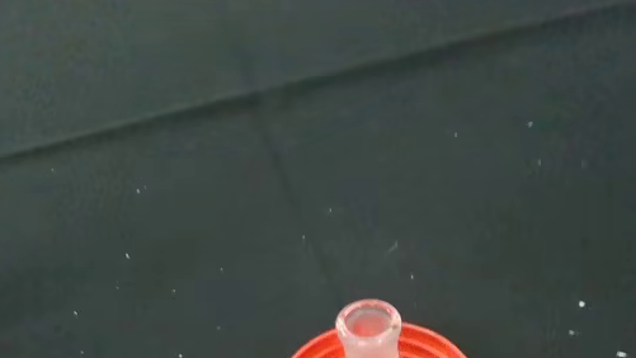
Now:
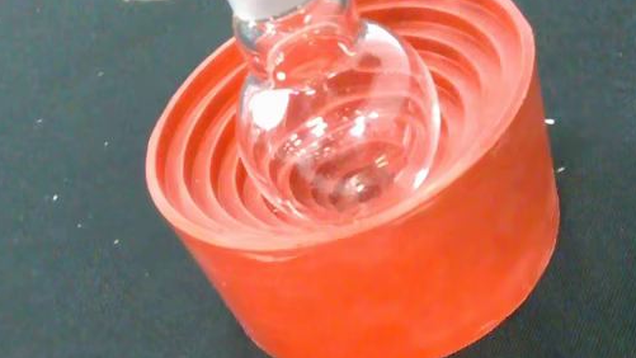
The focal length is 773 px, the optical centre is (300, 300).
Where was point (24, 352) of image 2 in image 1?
out of view
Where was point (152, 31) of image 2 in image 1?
[261, 247]
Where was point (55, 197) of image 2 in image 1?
[180, 355]
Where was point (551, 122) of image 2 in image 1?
out of view
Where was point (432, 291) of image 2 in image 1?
out of view
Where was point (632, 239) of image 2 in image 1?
out of view
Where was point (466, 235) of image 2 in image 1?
out of view
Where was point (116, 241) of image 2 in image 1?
out of view
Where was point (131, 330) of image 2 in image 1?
out of view
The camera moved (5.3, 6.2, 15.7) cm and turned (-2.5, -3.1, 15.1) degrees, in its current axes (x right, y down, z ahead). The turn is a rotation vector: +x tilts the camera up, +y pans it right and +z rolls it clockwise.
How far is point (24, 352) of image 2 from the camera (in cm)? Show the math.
Same point in image 1: out of view, so can't triangulate
Depth: about 23.8 cm
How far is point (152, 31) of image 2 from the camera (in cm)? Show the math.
Same point in image 1: (261, 247)
Lens distortion: small
Without the rotation = (261, 247) rotated by (2.5, 3.1, -15.1) degrees = (285, 220)
Disparity in y = 220 - 31 = 189 px
Pixels from centre = 220 - 300 = -80 px
Depth = (focal length * move down - pixels from centre * move ahead) / disparity = (773 * 6.2 - (-80) * 15.7) / 189 = (4792.6 - (-1256)) / 189 = 6048.6 / 189 = 32.0 cm
